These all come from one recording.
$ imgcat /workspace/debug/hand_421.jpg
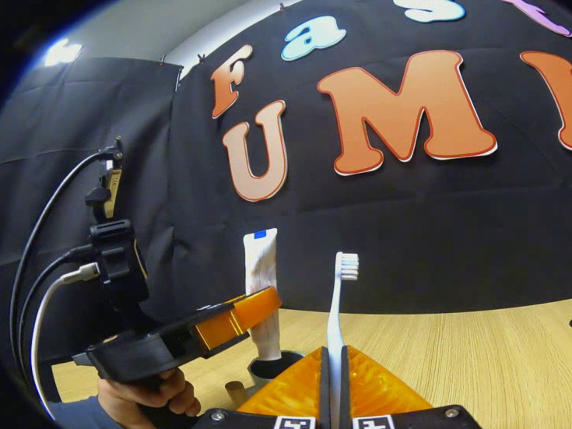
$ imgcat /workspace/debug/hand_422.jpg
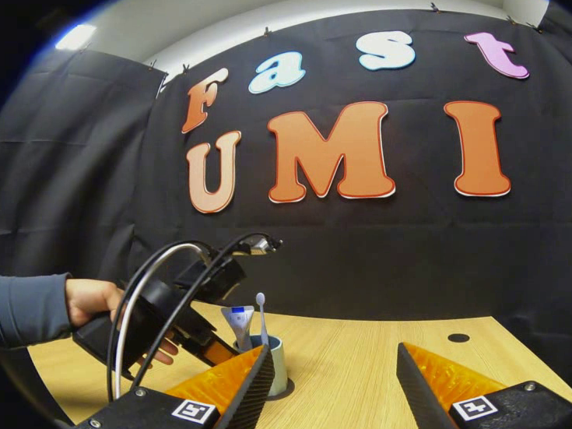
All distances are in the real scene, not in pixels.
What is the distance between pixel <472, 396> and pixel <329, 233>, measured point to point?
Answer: 56 cm.
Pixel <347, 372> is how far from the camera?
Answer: 32 cm.
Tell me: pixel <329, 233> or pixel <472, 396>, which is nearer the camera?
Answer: Pixel <472, 396>.
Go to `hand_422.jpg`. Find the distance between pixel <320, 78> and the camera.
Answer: 63 cm.
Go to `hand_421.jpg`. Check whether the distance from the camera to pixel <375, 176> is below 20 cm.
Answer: No.
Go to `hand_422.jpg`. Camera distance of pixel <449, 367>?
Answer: 8 cm.
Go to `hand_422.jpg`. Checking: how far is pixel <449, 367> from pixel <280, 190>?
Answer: 62 cm.
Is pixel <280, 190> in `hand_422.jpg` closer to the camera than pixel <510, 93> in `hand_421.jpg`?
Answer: No.
